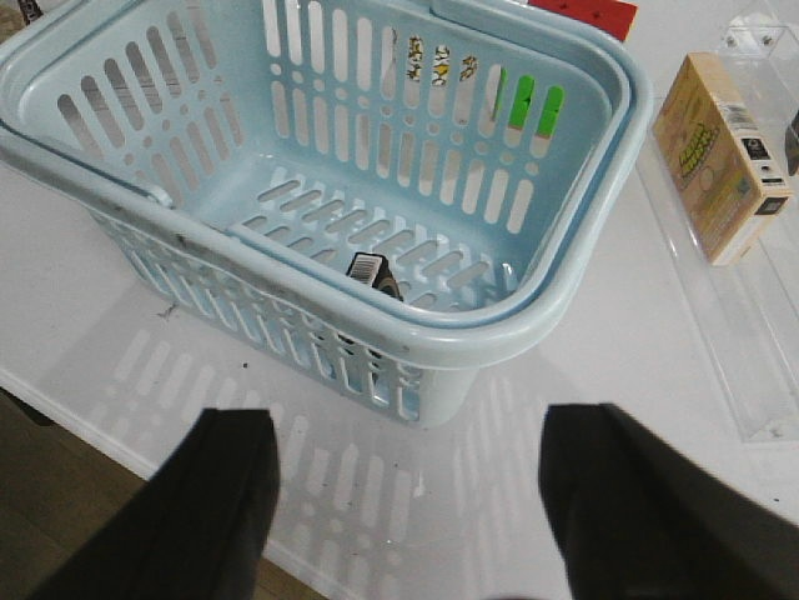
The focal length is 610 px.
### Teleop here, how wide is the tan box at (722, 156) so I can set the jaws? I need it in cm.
About 8.2 cm

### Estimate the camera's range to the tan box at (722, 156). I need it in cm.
About 46.2 cm

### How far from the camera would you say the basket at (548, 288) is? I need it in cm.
About 25.3 cm

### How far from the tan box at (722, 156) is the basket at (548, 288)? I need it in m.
About 0.293 m

